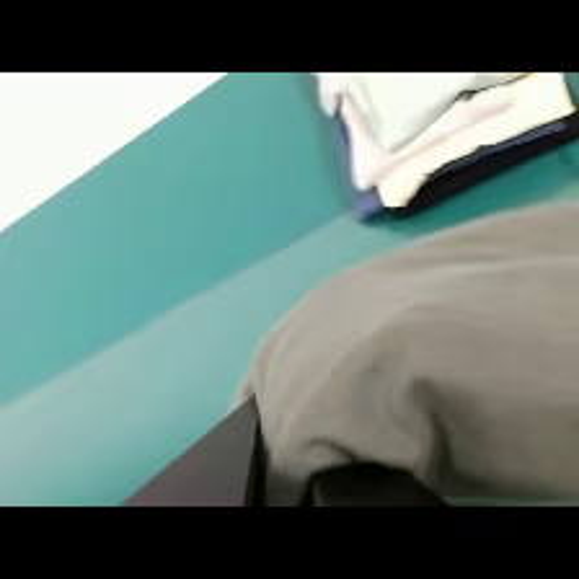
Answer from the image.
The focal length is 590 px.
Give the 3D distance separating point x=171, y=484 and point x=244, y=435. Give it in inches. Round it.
Around 1in.
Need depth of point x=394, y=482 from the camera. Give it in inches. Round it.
Somewhere near 5in.
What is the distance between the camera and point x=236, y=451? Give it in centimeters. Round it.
13cm, roughly.
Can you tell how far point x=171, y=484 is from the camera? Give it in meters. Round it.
Maybe 0.12m.
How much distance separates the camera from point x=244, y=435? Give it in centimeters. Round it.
About 14cm.
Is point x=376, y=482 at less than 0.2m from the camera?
Yes.
